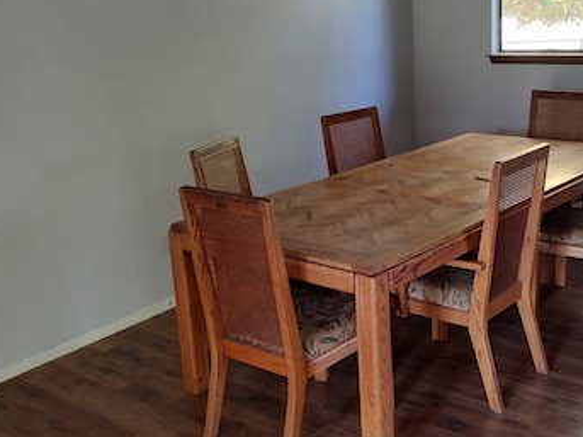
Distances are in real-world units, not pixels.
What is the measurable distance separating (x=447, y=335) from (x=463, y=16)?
8.16 ft

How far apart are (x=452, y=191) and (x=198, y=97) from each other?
1437 mm

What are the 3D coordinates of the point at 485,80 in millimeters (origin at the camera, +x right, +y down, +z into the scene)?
(1275, -905, 4851)

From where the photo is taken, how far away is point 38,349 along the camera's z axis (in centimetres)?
327

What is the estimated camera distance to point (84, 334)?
343cm

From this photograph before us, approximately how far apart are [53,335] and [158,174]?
2.84 ft

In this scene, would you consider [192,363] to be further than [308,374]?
Yes

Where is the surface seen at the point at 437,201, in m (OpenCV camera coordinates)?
(0.55, -0.06, 2.82)

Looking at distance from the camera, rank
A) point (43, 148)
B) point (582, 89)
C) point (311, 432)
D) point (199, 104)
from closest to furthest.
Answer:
1. point (311, 432)
2. point (43, 148)
3. point (199, 104)
4. point (582, 89)

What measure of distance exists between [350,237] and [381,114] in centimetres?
264

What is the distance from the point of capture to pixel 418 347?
3149 mm

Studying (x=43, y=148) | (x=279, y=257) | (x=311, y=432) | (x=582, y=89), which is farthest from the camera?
(x=582, y=89)

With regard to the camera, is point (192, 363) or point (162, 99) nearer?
point (192, 363)

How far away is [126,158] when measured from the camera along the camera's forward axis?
347cm

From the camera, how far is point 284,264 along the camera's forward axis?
2.17 metres

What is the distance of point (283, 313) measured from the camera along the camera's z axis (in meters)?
2.22

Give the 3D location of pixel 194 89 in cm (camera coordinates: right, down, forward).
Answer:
(-47, -63, 371)

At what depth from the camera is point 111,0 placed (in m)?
3.31

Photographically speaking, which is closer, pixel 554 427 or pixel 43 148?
pixel 554 427

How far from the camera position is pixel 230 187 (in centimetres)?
307

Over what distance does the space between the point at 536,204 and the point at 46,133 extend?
1.97 meters

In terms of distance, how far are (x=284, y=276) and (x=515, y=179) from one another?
2.83 feet

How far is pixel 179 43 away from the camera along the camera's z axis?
11.8ft
